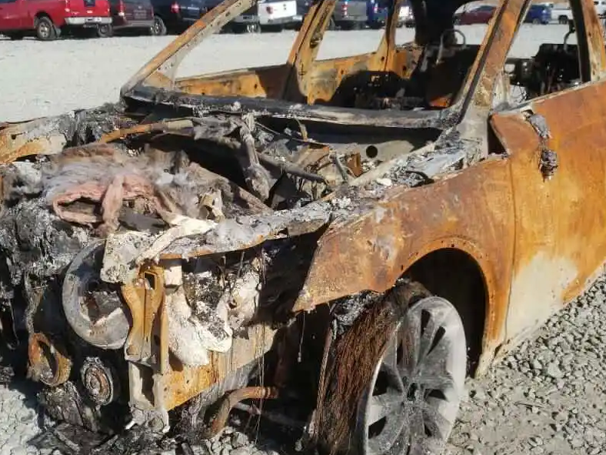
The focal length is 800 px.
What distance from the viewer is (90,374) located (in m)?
2.82

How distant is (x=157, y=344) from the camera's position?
8.03 feet

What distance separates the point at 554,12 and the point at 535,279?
26.5m

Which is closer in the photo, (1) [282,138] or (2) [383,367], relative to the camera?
(2) [383,367]

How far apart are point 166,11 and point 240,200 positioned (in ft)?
77.8

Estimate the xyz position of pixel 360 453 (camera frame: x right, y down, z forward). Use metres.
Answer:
(0.20, 0.79, 2.83)

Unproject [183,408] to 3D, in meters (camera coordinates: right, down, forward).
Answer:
(-0.47, 0.71, 3.13)

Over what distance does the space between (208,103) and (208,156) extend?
401 millimetres

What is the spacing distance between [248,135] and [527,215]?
3.99ft

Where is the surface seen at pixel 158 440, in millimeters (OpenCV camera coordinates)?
(-583, 856, 3204)

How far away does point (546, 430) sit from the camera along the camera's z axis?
3464 mm

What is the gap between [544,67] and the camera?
5732 millimetres

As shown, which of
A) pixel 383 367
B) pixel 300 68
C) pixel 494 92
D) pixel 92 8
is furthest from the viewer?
pixel 92 8

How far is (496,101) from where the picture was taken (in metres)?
3.48

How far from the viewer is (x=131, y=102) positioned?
4267 mm

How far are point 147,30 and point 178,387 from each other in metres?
24.0

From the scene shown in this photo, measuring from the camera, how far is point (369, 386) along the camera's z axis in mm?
2752

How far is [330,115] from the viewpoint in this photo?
361 cm

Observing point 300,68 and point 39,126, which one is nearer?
point 39,126

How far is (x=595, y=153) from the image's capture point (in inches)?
153

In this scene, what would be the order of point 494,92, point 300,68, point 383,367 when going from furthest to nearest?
point 300,68
point 494,92
point 383,367

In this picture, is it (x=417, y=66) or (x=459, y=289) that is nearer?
(x=459, y=289)

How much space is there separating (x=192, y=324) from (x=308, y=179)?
86cm
